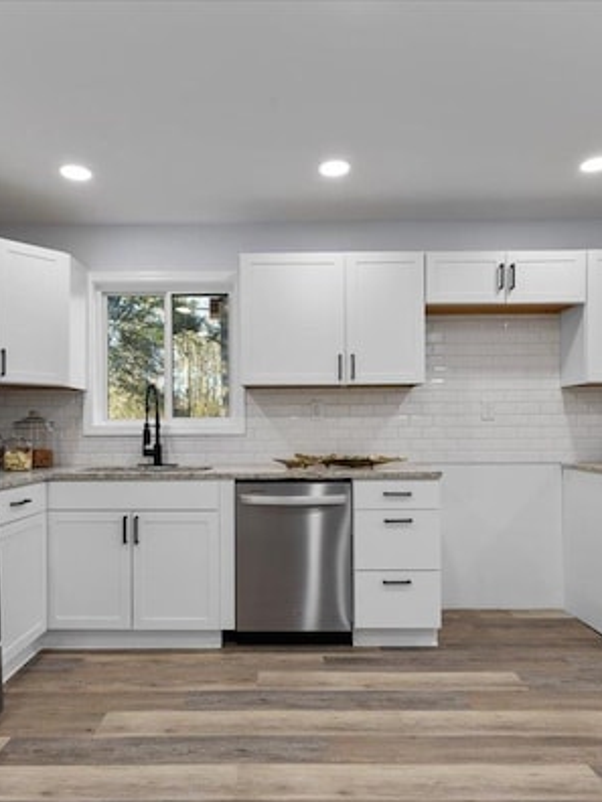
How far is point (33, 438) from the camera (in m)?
4.133
